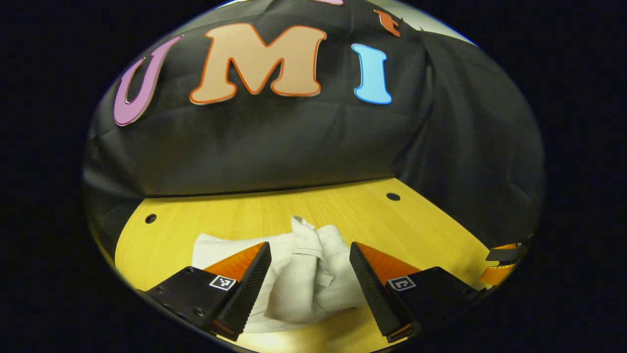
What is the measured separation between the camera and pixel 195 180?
384 millimetres

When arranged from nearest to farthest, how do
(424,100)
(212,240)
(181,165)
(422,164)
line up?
(212,240) < (181,165) < (424,100) < (422,164)

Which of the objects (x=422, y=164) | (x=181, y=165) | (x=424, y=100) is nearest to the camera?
(x=181, y=165)

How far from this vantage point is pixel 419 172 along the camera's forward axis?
0.655 metres

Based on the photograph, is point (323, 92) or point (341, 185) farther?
point (341, 185)

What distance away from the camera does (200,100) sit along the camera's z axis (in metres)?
0.262

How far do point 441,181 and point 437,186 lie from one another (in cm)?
4.4

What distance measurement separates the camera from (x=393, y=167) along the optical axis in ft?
2.004

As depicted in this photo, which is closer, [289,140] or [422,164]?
[289,140]

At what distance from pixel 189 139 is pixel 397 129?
0.698 meters

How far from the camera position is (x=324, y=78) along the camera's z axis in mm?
355

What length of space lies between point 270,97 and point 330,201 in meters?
0.376

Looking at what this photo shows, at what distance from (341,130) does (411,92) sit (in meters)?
0.399

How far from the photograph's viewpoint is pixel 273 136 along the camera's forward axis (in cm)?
40.6

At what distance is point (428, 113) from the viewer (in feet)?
1.748

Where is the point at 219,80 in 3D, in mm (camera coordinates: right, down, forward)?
(-226, -273, 252)

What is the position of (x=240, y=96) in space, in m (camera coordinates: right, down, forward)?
(-0.182, -0.236, 0.307)

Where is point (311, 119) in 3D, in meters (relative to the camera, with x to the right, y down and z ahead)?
(-0.007, -0.195, 0.414)

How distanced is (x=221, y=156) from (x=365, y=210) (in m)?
0.451

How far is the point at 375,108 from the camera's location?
1.507 ft

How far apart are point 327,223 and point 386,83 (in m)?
0.561

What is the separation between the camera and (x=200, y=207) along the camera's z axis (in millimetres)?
377

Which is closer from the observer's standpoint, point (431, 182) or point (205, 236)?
point (205, 236)
